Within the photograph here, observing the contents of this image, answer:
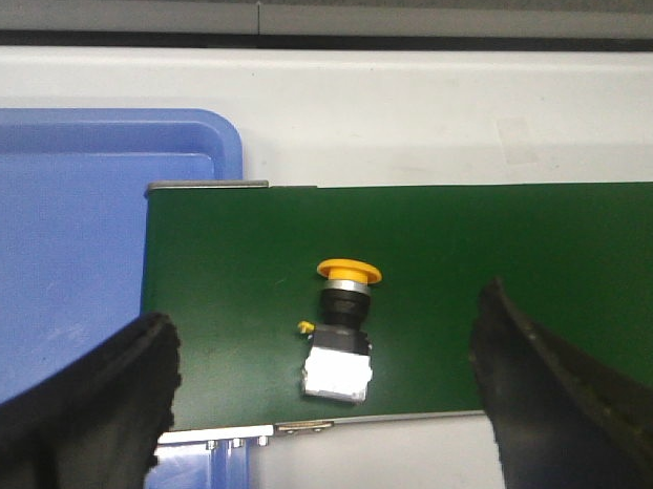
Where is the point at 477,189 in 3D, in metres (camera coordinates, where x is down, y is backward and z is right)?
(-0.037, -0.350, 0.102)

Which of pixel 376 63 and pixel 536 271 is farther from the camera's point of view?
pixel 376 63

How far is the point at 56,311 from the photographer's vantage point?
35.6 cm

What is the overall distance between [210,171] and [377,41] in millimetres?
198

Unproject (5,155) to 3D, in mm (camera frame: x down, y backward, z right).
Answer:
(-66, -385, -238)

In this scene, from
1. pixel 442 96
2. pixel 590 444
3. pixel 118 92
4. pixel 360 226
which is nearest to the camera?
pixel 590 444

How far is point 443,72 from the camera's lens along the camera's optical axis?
46.9 cm

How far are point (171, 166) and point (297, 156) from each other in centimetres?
9.8

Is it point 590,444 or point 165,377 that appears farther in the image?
point 165,377

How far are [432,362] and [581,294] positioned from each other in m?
0.108

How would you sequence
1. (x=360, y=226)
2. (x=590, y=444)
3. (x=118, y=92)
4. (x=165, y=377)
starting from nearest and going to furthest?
(x=590, y=444) < (x=165, y=377) < (x=360, y=226) < (x=118, y=92)

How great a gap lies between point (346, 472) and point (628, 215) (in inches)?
10.09

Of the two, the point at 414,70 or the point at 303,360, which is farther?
the point at 414,70

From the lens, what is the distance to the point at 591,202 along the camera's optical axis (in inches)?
13.94

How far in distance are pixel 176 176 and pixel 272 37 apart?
162 mm

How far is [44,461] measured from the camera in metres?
0.065

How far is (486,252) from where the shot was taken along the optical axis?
0.335 meters

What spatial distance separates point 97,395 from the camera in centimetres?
8.0

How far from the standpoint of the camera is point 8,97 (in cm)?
40.1

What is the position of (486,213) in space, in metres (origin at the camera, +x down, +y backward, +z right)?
(-0.021, -0.344, 0.106)

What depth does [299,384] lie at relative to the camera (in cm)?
29.5

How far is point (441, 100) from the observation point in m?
0.458

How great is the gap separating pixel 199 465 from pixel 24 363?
13.2 centimetres
